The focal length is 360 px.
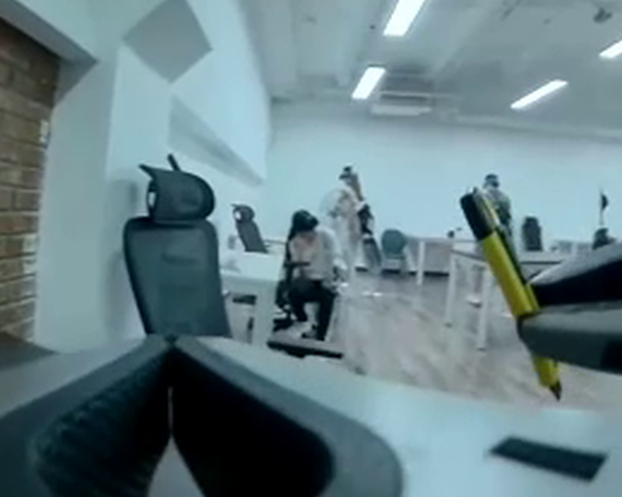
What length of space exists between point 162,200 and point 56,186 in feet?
0.974

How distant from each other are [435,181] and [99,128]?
5.373 m

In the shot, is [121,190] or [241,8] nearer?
[121,190]

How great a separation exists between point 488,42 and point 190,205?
4794 millimetres

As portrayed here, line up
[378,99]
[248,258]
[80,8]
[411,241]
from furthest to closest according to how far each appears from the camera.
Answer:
[411,241]
[378,99]
[248,258]
[80,8]

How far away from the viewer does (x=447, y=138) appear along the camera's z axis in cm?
544.4

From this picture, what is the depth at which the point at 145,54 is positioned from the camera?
0.883 meters

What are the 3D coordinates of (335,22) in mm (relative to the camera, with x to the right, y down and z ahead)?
(430, -2537, 3789)

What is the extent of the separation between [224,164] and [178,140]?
130.3cm

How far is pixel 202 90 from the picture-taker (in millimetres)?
1770

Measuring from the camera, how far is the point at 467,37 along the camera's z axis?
4.136 metres

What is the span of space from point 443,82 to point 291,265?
3984 mm

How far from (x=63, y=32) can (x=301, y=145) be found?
15.403ft

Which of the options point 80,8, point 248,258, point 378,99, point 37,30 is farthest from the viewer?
point 378,99

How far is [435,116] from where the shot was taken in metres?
5.376

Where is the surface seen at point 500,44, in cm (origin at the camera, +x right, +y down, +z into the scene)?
(259.7, -239.0, 427.3)

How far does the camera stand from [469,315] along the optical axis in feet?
14.413

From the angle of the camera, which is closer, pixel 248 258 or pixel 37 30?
pixel 37 30

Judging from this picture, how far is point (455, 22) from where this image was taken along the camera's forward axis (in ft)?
12.483

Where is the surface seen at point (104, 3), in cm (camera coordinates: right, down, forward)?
(-51.8, -65.7, 70.9)

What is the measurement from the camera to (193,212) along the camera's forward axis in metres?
1.064

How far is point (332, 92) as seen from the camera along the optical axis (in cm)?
516.1

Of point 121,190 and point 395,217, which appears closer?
point 121,190
